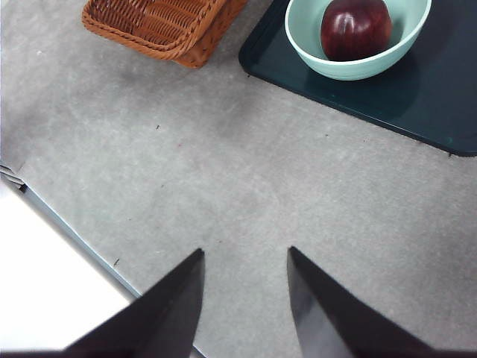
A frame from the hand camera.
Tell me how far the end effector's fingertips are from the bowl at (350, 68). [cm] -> 21.5 cm.
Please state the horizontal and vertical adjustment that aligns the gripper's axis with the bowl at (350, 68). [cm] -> Right 8.7 cm and up 5.6 cm.
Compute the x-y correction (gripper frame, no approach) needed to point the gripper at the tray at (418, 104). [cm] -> Right 15.4 cm and up 2.4 cm.
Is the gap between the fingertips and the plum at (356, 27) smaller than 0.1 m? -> No.
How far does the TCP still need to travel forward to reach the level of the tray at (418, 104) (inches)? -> 7.8 in.
